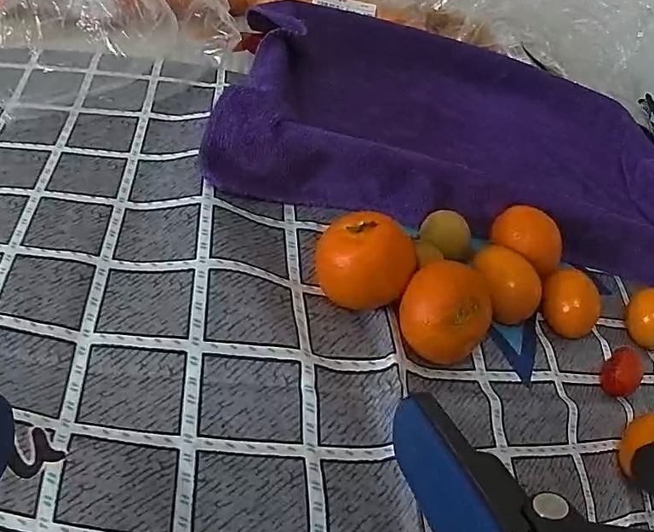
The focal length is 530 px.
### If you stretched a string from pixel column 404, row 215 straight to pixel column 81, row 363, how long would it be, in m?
The estimated distance from pixel column 81, row 363 to pixel column 404, row 215 is 0.171 meters.

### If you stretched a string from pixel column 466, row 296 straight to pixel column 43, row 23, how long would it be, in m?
The estimated distance from pixel column 43, row 23 to pixel column 466, row 296 is 0.309 meters.

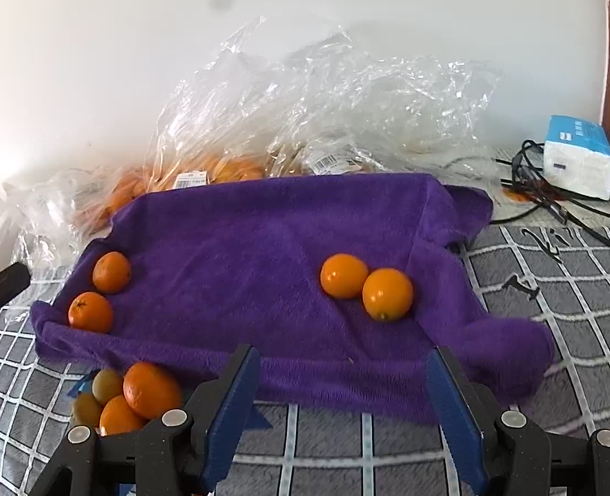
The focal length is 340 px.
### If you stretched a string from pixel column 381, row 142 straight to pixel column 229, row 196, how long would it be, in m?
The estimated distance from pixel column 229, row 196 to pixel column 381, row 142 is 0.174 meters.

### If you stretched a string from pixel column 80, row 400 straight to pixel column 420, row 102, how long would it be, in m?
The estimated distance from pixel column 420, row 102 to pixel column 80, row 400 is 0.424 meters.

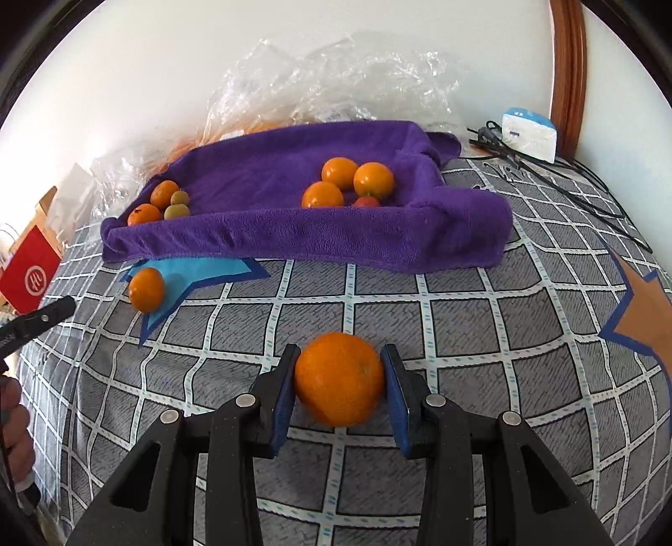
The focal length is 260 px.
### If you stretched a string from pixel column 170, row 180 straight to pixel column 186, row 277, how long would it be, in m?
The estimated distance from pixel column 186, row 277 to pixel column 170, row 180 is 0.168 meters.

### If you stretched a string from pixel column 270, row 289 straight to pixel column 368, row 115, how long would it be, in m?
The estimated distance from pixel column 368, row 115 to pixel column 270, row 289 is 0.276 meters.

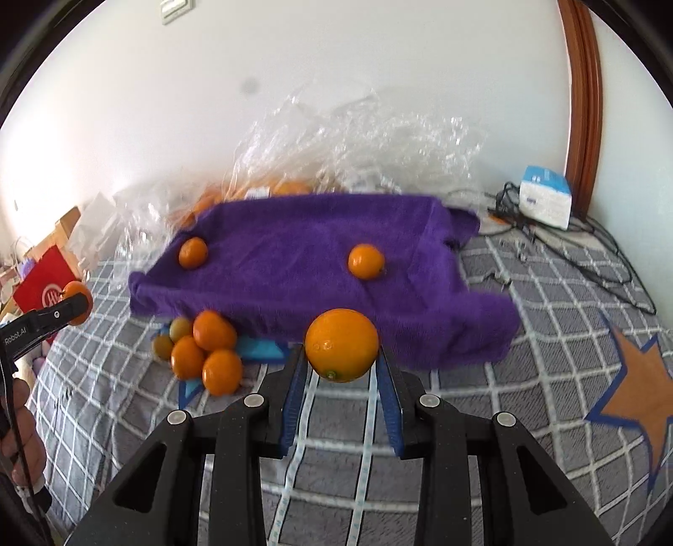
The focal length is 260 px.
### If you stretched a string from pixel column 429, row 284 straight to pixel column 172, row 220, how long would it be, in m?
The estimated distance from pixel column 172, row 220 to pixel column 429, row 284 is 0.386 meters.

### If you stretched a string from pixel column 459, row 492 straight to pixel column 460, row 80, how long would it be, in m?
The estimated distance from pixel column 460, row 80 to pixel column 459, row 492 is 0.518 meters.

